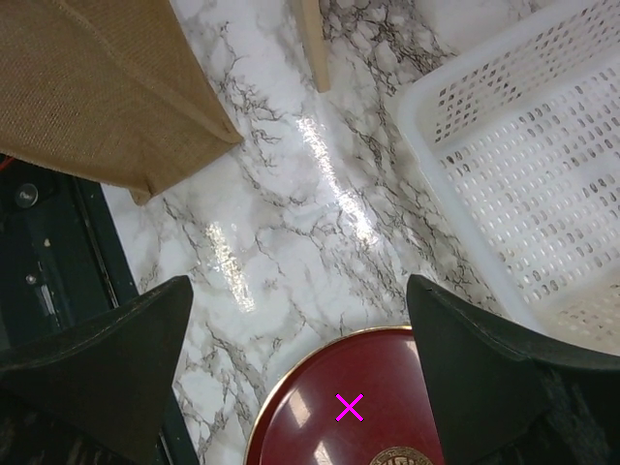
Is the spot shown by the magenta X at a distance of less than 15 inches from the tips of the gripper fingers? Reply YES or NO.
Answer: YES.
